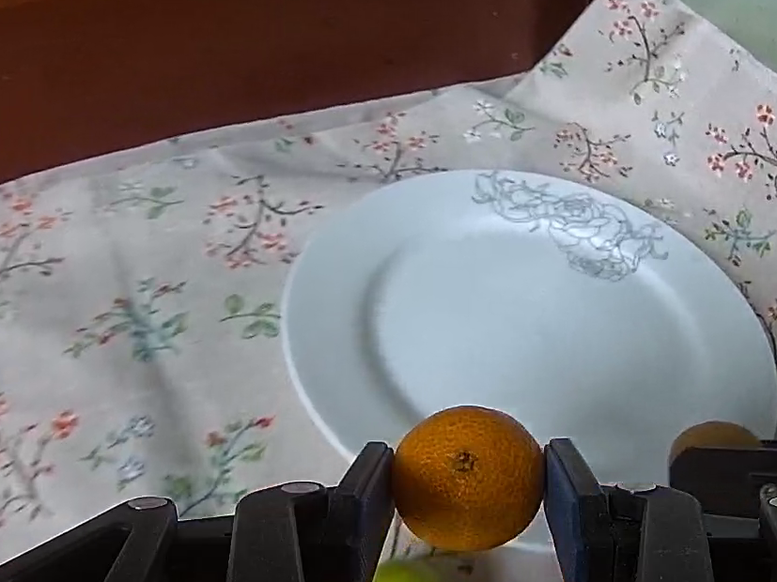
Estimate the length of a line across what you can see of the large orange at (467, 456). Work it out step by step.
Physical size ≈ 3.0 cm
Edges: (467, 406), (467, 550)
Apparent size = 550 - 406 = 144 px
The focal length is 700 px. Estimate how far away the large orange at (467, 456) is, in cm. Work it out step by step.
Depth = focal length · physical size / apparent size = 700 · 3.0 / 144 = 14.6 cm
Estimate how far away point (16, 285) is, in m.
0.260
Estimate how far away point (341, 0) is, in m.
0.333
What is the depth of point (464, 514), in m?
0.133
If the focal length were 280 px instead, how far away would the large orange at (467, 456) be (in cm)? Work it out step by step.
Depth = focal length · physical size / apparent size = 280 · 3.0 / 144 = 5.8 cm
